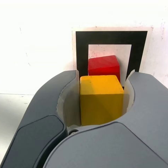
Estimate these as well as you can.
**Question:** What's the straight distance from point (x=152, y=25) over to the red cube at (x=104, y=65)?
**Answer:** 84 millimetres

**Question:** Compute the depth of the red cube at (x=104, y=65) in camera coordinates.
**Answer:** 179 millimetres

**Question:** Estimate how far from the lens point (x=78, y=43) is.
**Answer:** 198 millimetres

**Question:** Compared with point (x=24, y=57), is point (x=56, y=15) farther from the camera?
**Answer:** no

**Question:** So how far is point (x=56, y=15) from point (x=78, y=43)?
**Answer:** 47 millimetres

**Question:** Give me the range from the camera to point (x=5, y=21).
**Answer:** 186 millimetres

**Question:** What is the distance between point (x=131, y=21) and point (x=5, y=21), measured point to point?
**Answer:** 172 millimetres

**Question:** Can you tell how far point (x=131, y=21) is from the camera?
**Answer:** 181 millimetres

